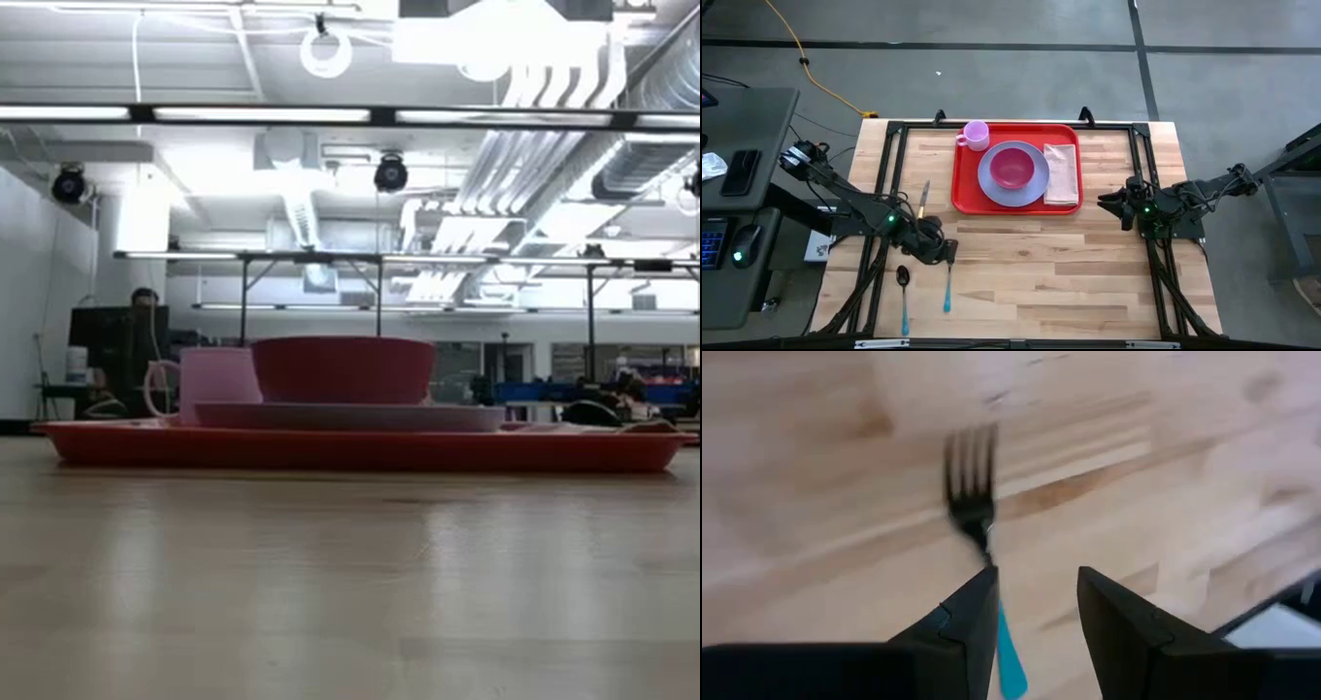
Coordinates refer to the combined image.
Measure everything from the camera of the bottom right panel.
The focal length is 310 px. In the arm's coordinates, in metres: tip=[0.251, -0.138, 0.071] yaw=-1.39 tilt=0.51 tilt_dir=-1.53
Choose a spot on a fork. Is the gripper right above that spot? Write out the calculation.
Fork: pixel (972, 487)
Spot straight below the gripper: (965, 513)
Gap right in the image ~ 0.005 m
Gap up in the image ~ 0.013 m
Image right, in the arm's axes = (cos(yaw), sin(yaw)) = (cos(-1.39), sin(-1.39)) = (0.180, -0.984)
Image up, in the arm's axes = (-sin(yaw), cos(yaw)) = (0.984, 0.180)
Move = gap right * image right + gap up * image up = 0.005 * (0.180, -0.984) + 0.013 * (0.984, 0.180) = (0.014, -0.003) m
Goal = tip + move = (0.251, -0.138) + (0.014, -0.003) = (0.265, -0.141) m
Distance to move = sqrt(0.014**2 + (-0.003)**2) = 0.014 m
Lined up (within 0.02 m)? 0.014 < 0.02, so yes
